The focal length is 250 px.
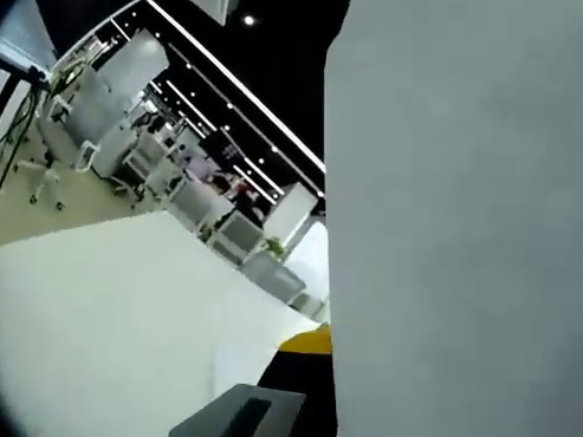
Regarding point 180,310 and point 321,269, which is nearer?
point 180,310

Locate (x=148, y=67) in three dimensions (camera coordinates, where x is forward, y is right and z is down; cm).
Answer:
(483.5, -397.1, -374.8)

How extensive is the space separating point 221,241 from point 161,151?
5.440 feet

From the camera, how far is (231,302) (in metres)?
0.66

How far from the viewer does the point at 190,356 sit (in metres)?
0.30

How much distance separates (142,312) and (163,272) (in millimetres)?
200

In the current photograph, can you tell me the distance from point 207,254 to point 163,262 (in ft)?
1.48

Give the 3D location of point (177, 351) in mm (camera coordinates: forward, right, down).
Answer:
(284, -165, 180)

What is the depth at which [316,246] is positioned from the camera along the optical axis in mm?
2234

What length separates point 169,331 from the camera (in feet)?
1.03

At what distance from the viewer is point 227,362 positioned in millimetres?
352

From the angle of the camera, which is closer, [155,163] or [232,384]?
[232,384]

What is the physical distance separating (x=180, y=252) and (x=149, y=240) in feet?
0.49

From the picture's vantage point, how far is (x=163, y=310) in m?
0.36

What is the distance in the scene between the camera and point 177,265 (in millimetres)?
600

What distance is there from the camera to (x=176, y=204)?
7.236 feet

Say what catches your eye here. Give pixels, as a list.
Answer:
- tabletop (104, 330)
- paper (494, 223)

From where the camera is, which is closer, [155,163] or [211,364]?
[211,364]
